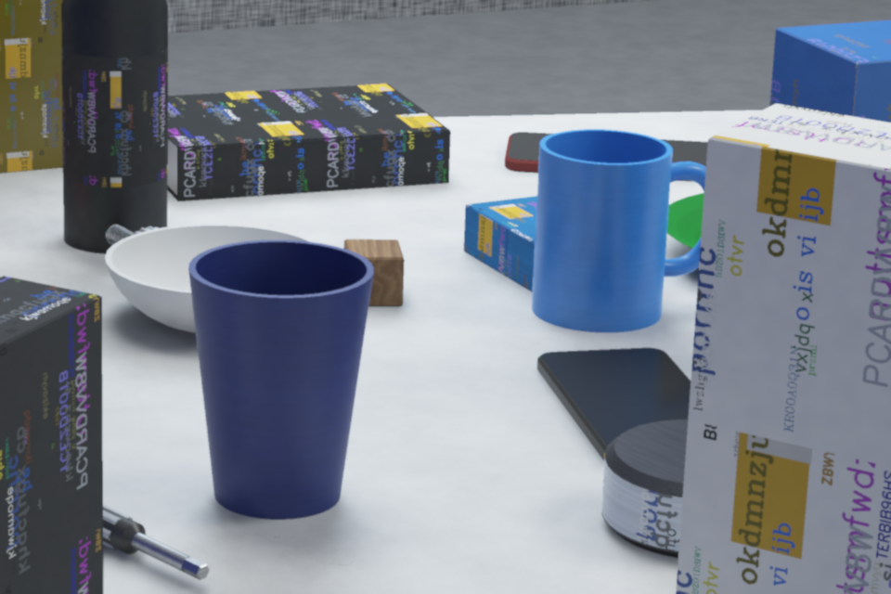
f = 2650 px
From the viewpoint of this photo, the cup @ (279, 370) is 114 cm away.
In the depth comparison of the point at (532, 15) and the point at (700, 404), the closer one is the point at (700, 404).
Looking through the camera, the book @ (302, 142) is about 163 cm away.
Seen from the camera, the mug @ (605, 229) lies at a depth of 140 cm.
